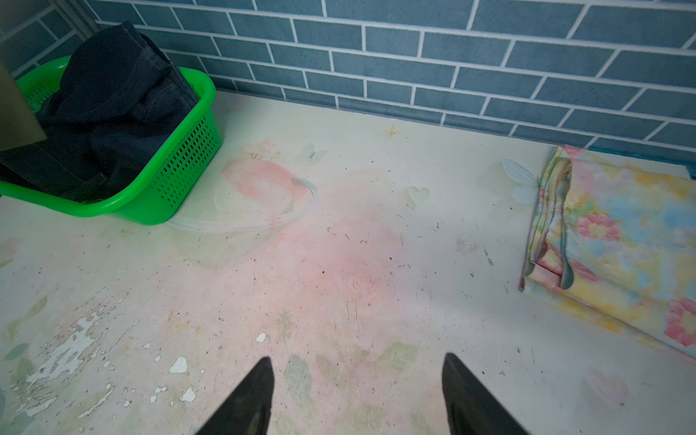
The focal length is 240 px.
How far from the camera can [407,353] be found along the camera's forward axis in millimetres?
289

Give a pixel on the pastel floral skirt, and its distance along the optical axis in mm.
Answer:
(610, 244), 313 mm

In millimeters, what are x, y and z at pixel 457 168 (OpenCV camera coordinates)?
(173, -91, 408)

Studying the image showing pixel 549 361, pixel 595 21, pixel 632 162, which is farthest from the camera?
pixel 632 162

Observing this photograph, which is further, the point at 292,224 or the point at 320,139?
the point at 320,139

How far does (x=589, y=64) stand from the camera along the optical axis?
338 millimetres

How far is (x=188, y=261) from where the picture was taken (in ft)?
1.183

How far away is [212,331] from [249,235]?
130 millimetres

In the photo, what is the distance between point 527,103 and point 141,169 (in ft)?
2.101

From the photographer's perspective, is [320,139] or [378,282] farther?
[320,139]

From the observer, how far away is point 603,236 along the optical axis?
320 mm

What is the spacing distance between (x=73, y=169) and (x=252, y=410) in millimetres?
503

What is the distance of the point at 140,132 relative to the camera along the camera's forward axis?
39.3 centimetres

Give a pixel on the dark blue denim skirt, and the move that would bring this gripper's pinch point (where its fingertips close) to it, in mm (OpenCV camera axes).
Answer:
(112, 94), offset (-382, -247, 296)

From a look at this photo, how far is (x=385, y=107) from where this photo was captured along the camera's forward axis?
19.37 inches

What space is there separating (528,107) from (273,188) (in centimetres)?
44.4

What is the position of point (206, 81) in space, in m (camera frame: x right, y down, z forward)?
(-0.233, -0.215, 0.389)

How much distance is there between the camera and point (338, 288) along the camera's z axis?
32.9cm

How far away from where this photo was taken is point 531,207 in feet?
1.212
